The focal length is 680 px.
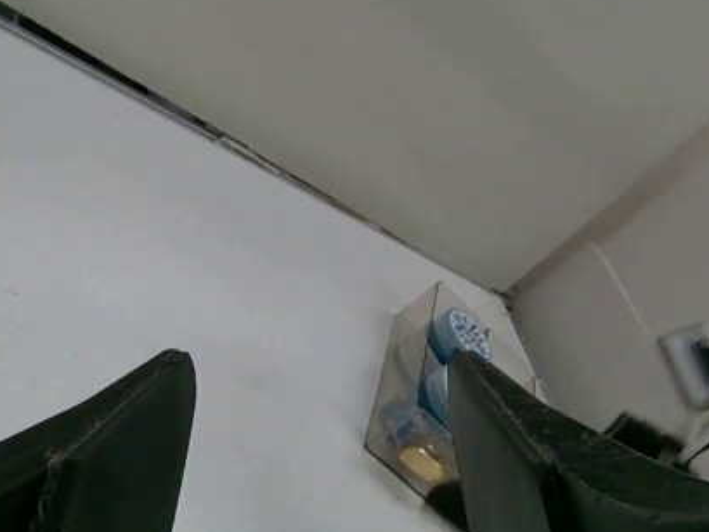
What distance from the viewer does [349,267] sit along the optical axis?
2.436 feet

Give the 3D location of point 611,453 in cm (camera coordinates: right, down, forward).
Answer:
(3.3, 2.4, 8.7)

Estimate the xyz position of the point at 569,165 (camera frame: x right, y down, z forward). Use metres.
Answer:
(0.287, -0.134, 0.914)

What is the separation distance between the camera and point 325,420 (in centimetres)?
54.6

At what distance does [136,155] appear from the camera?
587 millimetres

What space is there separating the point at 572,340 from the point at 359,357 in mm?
476

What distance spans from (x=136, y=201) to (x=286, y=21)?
250mm

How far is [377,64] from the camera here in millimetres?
729

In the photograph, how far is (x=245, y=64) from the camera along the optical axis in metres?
0.69

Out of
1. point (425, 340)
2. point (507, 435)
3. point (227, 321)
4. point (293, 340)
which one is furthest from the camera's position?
point (425, 340)

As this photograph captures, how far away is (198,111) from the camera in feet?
2.35

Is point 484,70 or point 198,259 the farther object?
point 484,70

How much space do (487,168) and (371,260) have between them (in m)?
0.21

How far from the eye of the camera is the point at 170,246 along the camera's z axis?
543 mm

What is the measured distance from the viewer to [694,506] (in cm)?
6.2

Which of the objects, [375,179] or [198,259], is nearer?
[198,259]

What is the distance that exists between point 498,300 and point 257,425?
2.083 ft

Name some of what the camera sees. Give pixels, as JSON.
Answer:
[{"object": "clear three-compartment tray", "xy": [420, 401]}]
